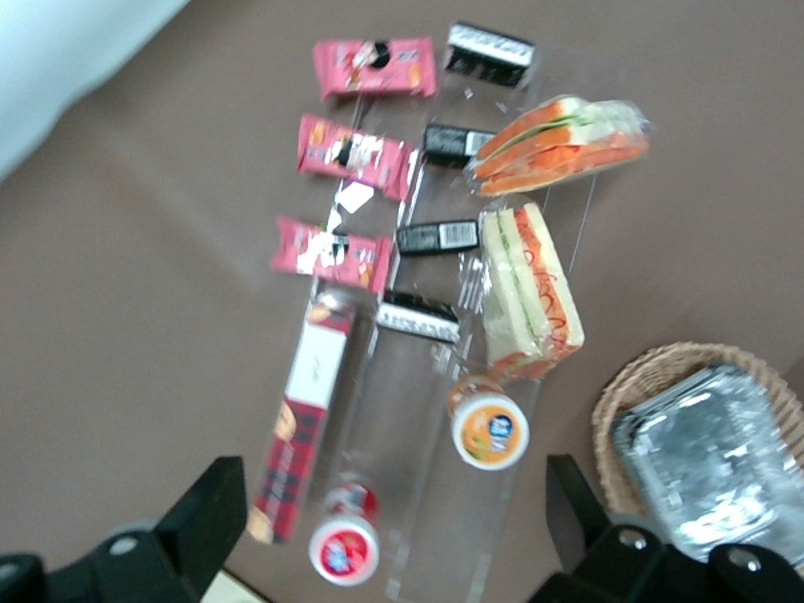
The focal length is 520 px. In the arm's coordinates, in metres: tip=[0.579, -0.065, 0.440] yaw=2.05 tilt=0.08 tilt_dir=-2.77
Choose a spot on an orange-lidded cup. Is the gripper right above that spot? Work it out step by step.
Orange-lidded cup: pixel (490, 422)
Spot straight below the gripper: (421, 328)
Gap right in the picture: about 0.051 m
Gap up in the picture: about -0.059 m
Picture right, in the arm's axes = (cos(yaw), sin(yaw)) = (cos(2.05), sin(2.05)) = (-0.461, 0.887)
Picture up, in the arm's axes = (-sin(yaw), cos(yaw)) = (-0.887, -0.461)
Move = gap right * picture right + gap up * picture up = 0.051 * (-0.461, 0.887) + (-0.059) * (-0.887, -0.461) = (0.029, 0.072) m
New position = tip + move = (0.579, -0.065) + (0.029, 0.072) = (0.608, 0.007) m
Length of the move = sqrt(0.029^2 + 0.072^2) = 0.078 m
Lined up (within 0.02 m)? 0.078 >= 0.02, so no
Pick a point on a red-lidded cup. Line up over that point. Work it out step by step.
Red-lidded cup: pixel (343, 550)
Spot straight below the gripper: (421, 328)
Gap right in the picture: about -0.070 m
Gap up in the picture: about -0.188 m
Picture right, in the arm's axes = (cos(yaw), sin(yaw)) = (cos(2.05), sin(2.05)) = (-0.461, 0.887)
Picture up, in the arm's axes = (-sin(yaw), cos(yaw)) = (-0.887, -0.461)
Move = gap right * picture right + gap up * picture up = -0.070 * (-0.461, 0.887) + (-0.188) * (-0.887, -0.461) = (0.199, 0.025) m
New position = tip + move = (0.579, -0.065) + (0.199, 0.025) = (0.778, -0.040) m
Length of the move = sqrt(0.199^2 + 0.025^2) = 0.201 m
Lined up before the move (within 0.02 m)? 0.201 >= 0.02, so no
